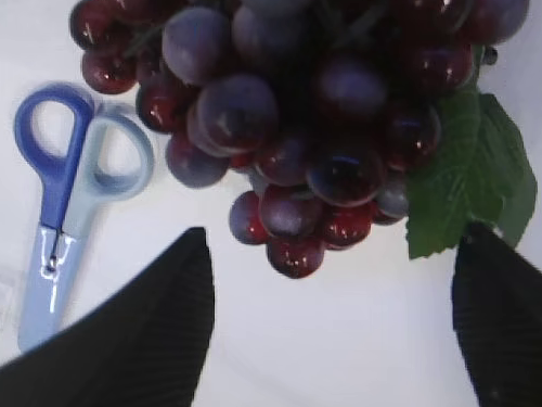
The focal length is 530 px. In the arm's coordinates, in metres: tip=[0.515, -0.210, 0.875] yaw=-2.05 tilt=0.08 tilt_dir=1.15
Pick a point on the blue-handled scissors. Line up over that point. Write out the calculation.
Blue-handled scissors: at (76, 187)
Going straight down, the gripper lands at: (331, 219)
Offset right in the picture ~ -0.101 m
Offset up in the picture ~ -0.032 m (as if seen from straight overhead; perspective puts the point's pixel above the landing spot)
Picture right, in the arm's axes = (cos(yaw), sin(yaw)) = (cos(-2.05), sin(-2.05)) = (-0.461, -0.887)
Picture up, in the arm's axes = (-sin(yaw), cos(yaw)) = (0.887, -0.461)
Move = offset right * picture right + offset up * picture up = -0.101 * (-0.461, -0.887) + (-0.032) * (0.887, -0.461) = (0.018, 0.104) m
Target = tip + move = (0.515, -0.210) + (0.018, 0.104) = (0.533, -0.106) m
Length of the move = sqrt(0.018**2 + 0.104**2) = 0.106 m
Lined up before the move (within 0.02 m)? 0.106 >= 0.02, so no
